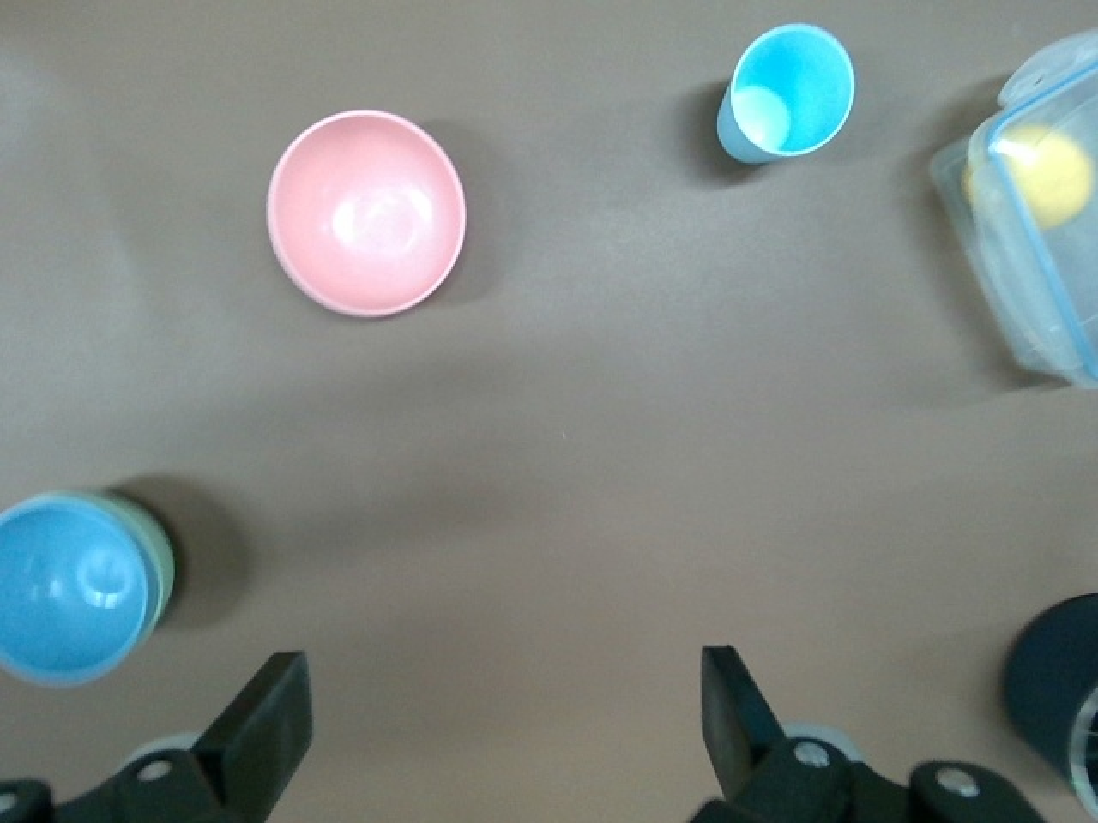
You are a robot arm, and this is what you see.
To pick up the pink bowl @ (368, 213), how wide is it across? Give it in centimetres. Roughly 13.4 centimetres.
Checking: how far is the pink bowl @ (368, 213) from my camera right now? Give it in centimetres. Roughly 48.7 centimetres.
